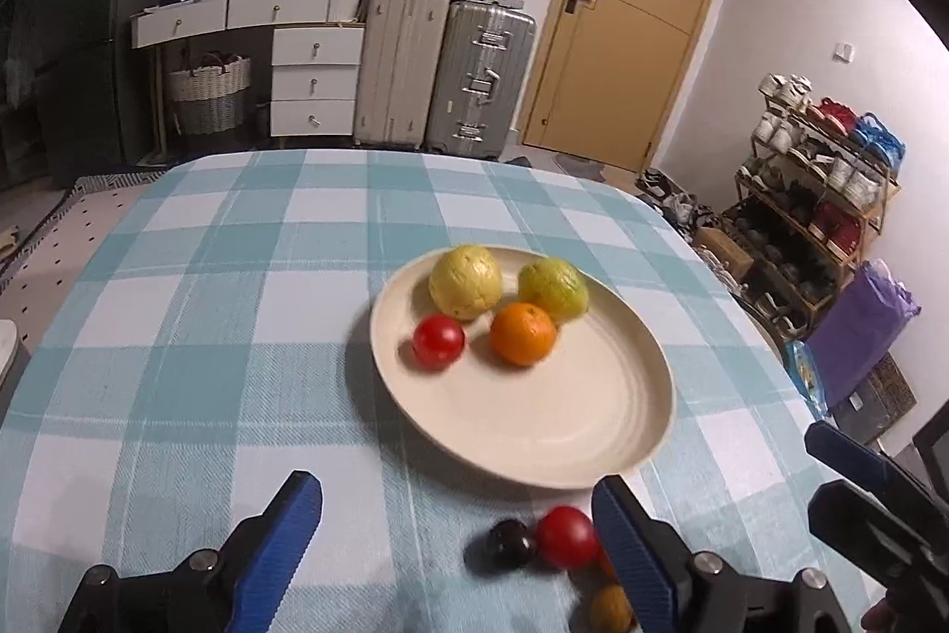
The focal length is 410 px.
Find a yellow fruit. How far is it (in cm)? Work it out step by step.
Position in the image: (465, 280)
Opposite edges: (433, 302), (497, 263)
Span in pixels = √((497 - 433)² + (302 - 263)²) = 75 px
Physical span ≈ 4.8 cm
Distance from the camera = focal length × physical span / span in pixels = 410 × 4.8 / 75 = 26.2 cm
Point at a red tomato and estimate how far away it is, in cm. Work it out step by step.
Position in the image: (438, 340)
Opposite edges: (413, 353), (463, 331)
Span in pixels = √((463 - 413)² + (353 - 331)²) = 55 px
Physical span ≈ 3.1 cm
Distance from the camera = focal length × physical span / span in pixels = 410 × 3.1 / 55 = 23.1 cm
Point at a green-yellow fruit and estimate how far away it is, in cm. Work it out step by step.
Position in the image: (553, 287)
Opposite edges: (522, 268), (587, 309)
Span in pixels = √((587 - 522)² + (309 - 268)²) = 77 px
Physical span ≈ 5.2 cm
Distance from the camera = focal length × physical span / span in pixels = 410 × 5.2 / 77 = 27.7 cm
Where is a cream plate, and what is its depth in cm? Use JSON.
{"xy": [573, 430], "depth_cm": 23.4}
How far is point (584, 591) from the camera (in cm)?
17.3
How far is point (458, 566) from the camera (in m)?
0.17
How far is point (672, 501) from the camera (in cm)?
21.6
